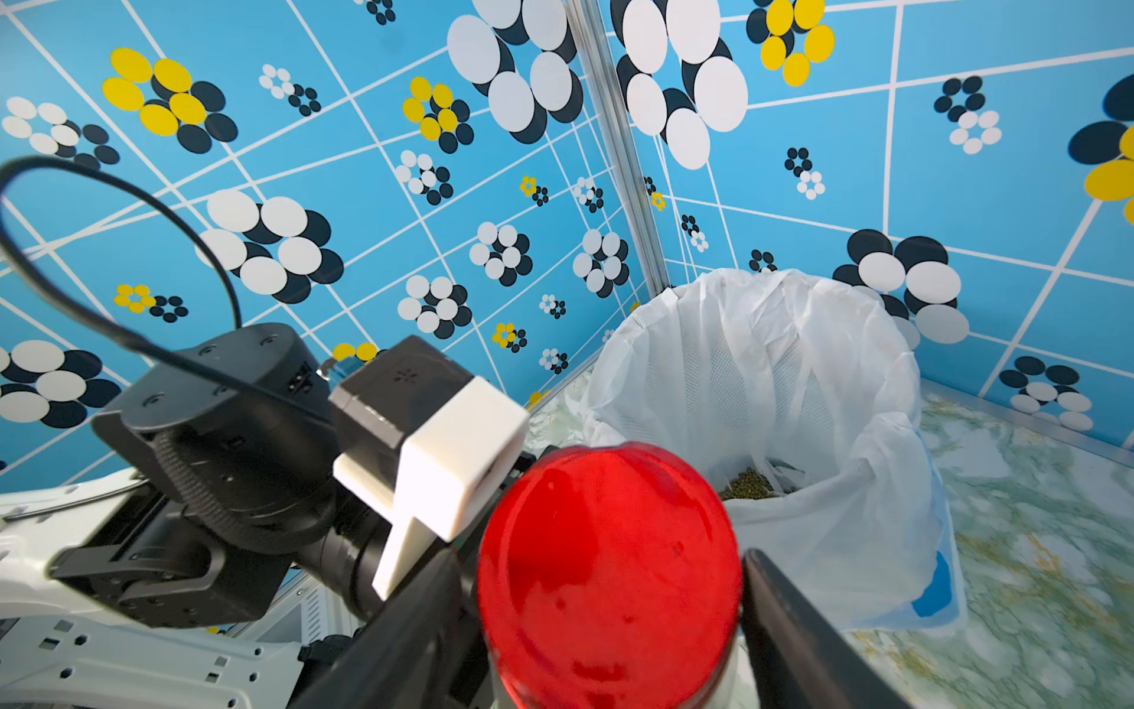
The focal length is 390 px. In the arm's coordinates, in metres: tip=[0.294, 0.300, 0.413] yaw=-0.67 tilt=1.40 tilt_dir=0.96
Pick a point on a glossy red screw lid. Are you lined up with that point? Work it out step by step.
Glossy red screw lid: pixel (608, 574)
Where the gripper would land if lowered straight down: (591, 572)
Gap right in the picture ≈ 0.006 m
Gap up in the picture ≈ -0.006 m
Picture right, in the arm's axes = (cos(yaw), sin(yaw)) = (cos(-0.67), sin(-0.67)) = (0.784, -0.621)
Picture up, in the arm's axes = (-sin(yaw), cos(yaw)) = (0.621, 0.784)
Move = gap right × picture right + gap up × picture up = 0.006 × (0.784, -0.621) + (-0.006) × (0.621, 0.784) = (0.001, -0.008) m
Goal = tip + move = (0.294, 0.300) + (0.001, -0.008) = (0.295, 0.292) m
Distance to move = √(0.001² + (-0.008)²) = 0.008 m
Lined up (within 0.02 m)? 0.008 < 0.02, so yes
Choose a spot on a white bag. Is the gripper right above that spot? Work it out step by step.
White bag: pixel (762, 370)
Where the gripper would land if lowered straight down: (591, 572)
Gap right in the picture ≈ 0.118 m
Gap up in the picture ≈ 0.279 m
Picture right, in the arm's axes = (cos(yaw), sin(yaw)) = (cos(-0.67), sin(-0.67)) = (0.784, -0.621)
Picture up, in the arm's axes = (-sin(yaw), cos(yaw)) = (0.621, 0.784)
Move = gap right × picture right + gap up × picture up = 0.118 × (0.784, -0.621) + 0.279 × (0.621, 0.784) = (0.266, 0.145) m
Goal = tip + move = (0.294, 0.300) + (0.266, 0.145) = (0.560, 0.445) m
Distance to move = √(0.266² + 0.145²) = 0.303 m
Lined up (within 0.02 m)? 0.303 ≥ 0.02, so no
